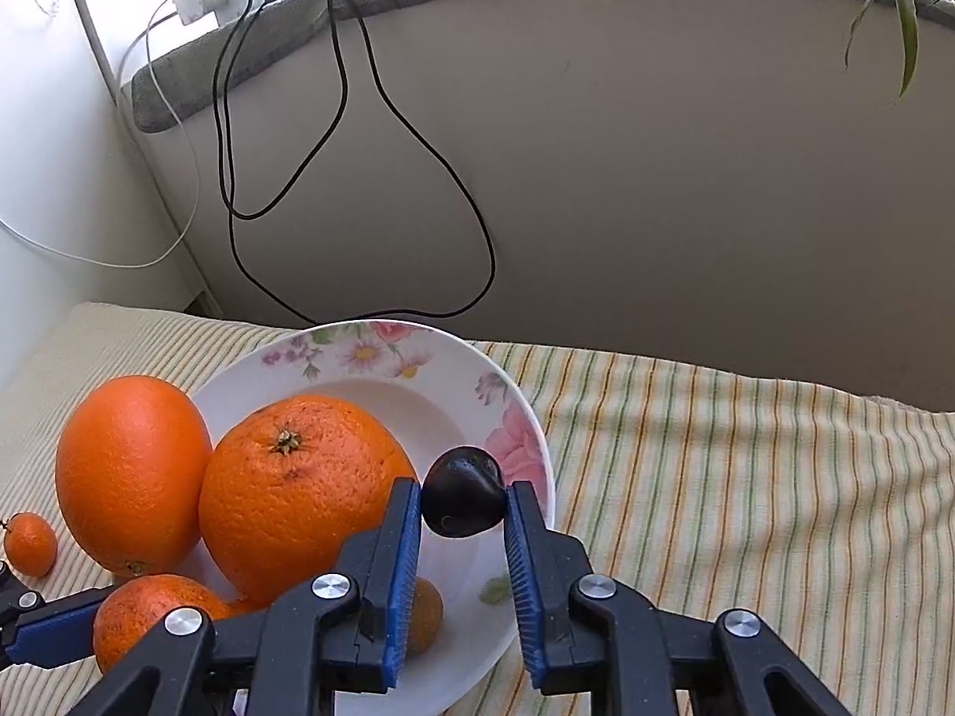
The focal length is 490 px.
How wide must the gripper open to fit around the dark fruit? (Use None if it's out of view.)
About 2.0 cm.

